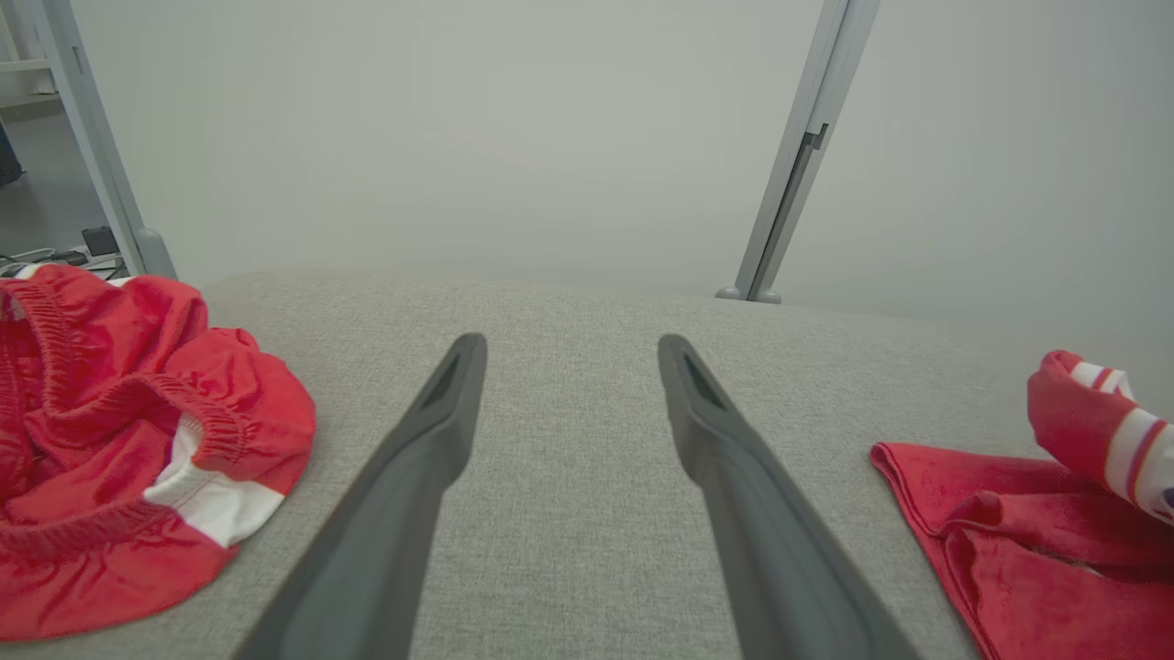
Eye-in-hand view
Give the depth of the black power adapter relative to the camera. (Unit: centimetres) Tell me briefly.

The black power adapter appears at a camera distance of 103.4 cm.

